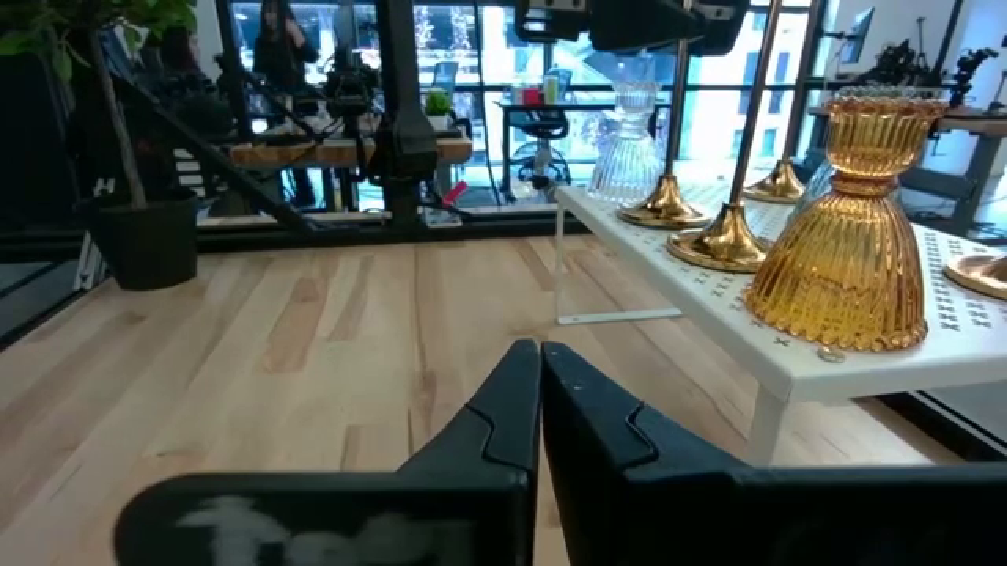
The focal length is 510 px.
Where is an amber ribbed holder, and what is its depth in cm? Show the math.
Position in the image: (834, 291)
Opposite edges: (833, 344), (854, 90)
Size in pixels = √((854 - 833)² + (344 - 90)²) = 255 px
Real size ≈ 9.7 cm
Distance from the camera = focal length × real size / size in pixels = 510 × 9.7 / 255 = 19.4 cm
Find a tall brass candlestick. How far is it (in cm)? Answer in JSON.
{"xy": [721, 246], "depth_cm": 27.7}
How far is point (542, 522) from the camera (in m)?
0.288
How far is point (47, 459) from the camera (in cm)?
33.2
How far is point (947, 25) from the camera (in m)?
2.676
